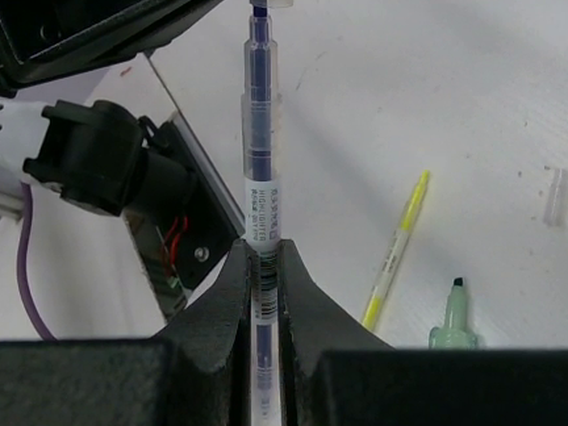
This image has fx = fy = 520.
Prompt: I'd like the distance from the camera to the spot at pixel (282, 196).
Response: 45.0 cm.

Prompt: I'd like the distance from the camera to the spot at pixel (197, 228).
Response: 47.5 cm.

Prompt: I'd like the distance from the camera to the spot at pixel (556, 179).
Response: 30.4 cm.

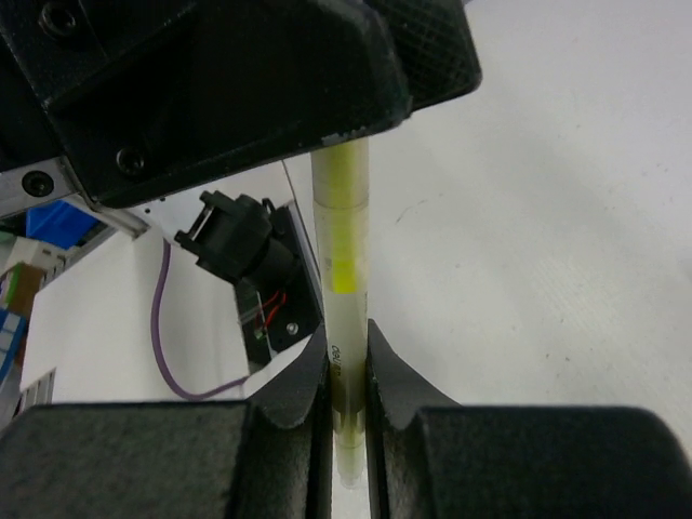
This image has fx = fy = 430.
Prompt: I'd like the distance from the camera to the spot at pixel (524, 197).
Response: 42.8 cm.

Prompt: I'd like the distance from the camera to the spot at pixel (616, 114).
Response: 41.6 cm.

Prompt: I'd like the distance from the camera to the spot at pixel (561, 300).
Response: 37.1 cm.

